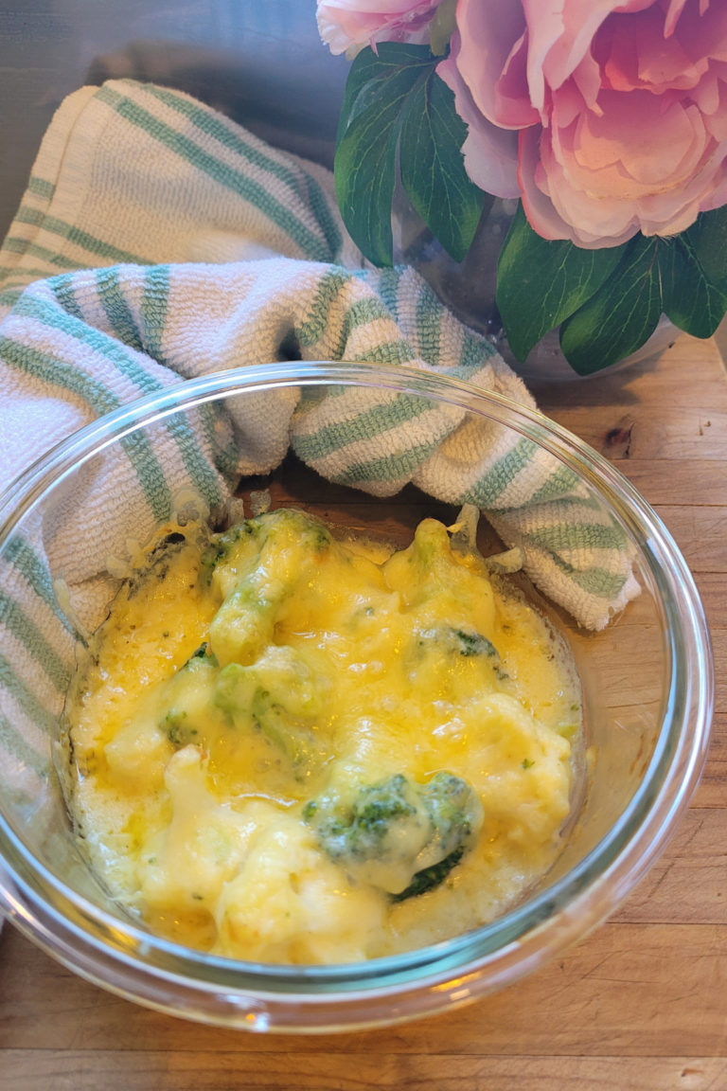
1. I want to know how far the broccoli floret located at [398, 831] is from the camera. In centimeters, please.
29.5cm from the camera.
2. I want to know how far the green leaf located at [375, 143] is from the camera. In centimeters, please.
35.9cm from the camera.
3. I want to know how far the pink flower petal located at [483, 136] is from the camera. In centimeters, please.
32.3cm from the camera.
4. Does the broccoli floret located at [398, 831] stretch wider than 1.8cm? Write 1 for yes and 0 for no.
1
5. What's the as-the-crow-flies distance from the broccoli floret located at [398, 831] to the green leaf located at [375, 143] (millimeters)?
Approximately 202mm.
